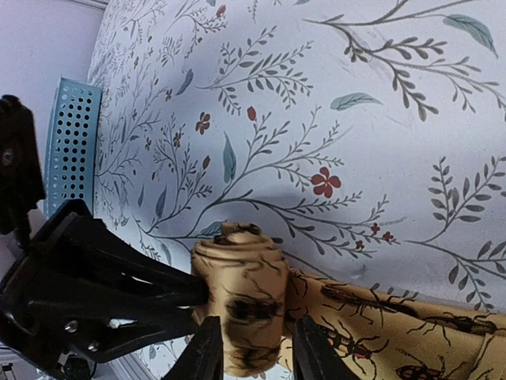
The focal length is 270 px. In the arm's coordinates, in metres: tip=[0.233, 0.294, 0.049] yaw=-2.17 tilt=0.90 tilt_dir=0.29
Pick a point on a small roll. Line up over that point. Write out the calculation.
Small roll: at (243, 267)
Spot straight below the gripper: (264, 323)
Offset right in the picture ~ -0.007 m
Offset up in the picture ~ 0.023 m
Picture right, in the arm's axes = (cos(yaw), sin(yaw)) = (cos(-2.17), sin(-2.17)) = (-0.564, -0.826)
Picture up, in the arm's axes = (-sin(yaw), cos(yaw)) = (0.826, -0.564)
Move = offset right * picture right + offset up * picture up = -0.007 * (-0.564, -0.826) + 0.023 * (0.826, -0.564) = (0.023, -0.007) m
New position = tip + move = (0.233, 0.294) + (0.023, -0.007) = (0.256, 0.287) m
Distance to move = sqrt(0.023**2 + (-0.007)**2) = 0.024 m
Lined up already (within 0.02 m)? 0.024 >= 0.02, so no
